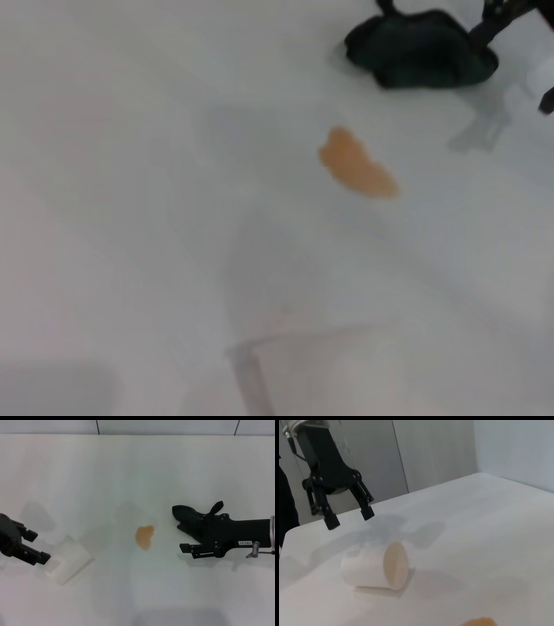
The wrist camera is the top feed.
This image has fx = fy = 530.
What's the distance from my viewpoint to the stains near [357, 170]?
14.6 in.

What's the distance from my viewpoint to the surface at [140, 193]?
12.4 in.

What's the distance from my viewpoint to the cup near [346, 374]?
11.8 in.

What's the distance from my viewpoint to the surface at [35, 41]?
13.7 in.

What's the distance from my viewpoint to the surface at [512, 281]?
14.3 in.

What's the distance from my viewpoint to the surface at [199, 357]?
11.1 in.

